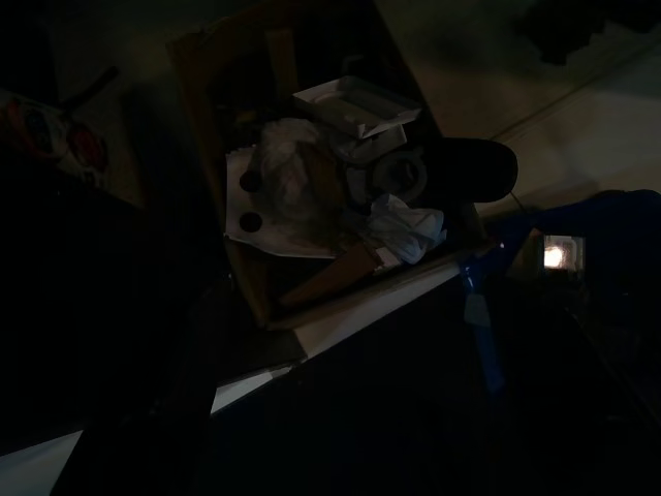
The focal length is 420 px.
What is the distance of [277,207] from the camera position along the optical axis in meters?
0.534

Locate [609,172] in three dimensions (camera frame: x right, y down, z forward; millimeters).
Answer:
(446, -127, 670)

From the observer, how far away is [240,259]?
0.533m

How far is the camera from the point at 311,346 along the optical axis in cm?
69.5

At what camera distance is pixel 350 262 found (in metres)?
0.527

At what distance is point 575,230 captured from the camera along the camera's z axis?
637 millimetres

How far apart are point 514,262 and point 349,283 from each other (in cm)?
28.4

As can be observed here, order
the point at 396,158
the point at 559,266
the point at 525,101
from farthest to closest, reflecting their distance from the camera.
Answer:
the point at 525,101
the point at 559,266
the point at 396,158

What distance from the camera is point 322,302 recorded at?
21.28 inches

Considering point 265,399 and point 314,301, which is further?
point 265,399

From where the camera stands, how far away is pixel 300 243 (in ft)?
1.799

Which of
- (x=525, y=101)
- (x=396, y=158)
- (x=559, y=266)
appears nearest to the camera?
(x=396, y=158)

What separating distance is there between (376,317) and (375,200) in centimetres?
23.8

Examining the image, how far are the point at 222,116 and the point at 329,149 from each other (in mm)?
238

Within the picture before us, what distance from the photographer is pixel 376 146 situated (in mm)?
546

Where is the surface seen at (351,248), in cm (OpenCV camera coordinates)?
(2.4, -0.3, 52.3)

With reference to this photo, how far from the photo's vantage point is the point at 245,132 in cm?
64.4

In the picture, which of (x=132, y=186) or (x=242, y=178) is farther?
(x=132, y=186)

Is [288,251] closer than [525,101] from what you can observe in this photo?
Yes

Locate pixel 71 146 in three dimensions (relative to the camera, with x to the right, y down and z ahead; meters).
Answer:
(-0.437, -0.176, 0.702)

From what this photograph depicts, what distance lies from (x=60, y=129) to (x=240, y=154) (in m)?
0.357

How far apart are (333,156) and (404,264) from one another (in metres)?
0.168

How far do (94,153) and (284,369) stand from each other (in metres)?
0.511
